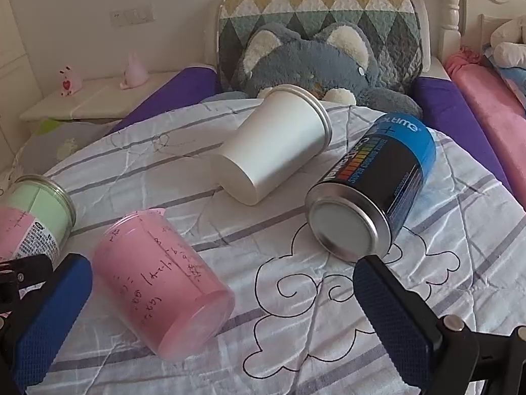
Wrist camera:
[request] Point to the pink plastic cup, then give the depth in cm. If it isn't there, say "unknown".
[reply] 161,283, 14.2 cm
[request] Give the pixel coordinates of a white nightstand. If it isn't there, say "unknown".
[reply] 95,101
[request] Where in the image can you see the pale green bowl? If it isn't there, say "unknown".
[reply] unknown
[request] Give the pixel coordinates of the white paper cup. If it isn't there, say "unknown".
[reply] 272,151
